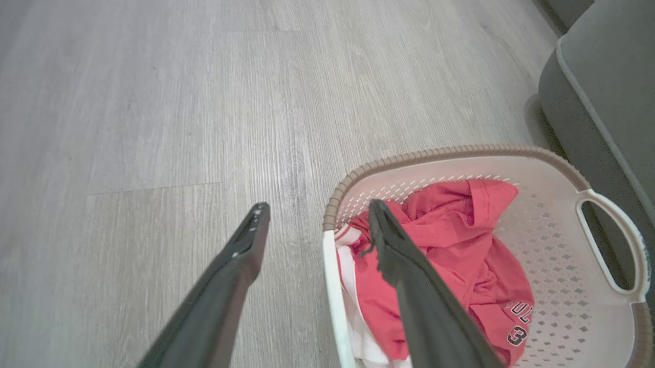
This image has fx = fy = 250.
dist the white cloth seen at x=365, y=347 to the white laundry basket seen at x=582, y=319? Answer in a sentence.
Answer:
My estimate is 9.4 inches.
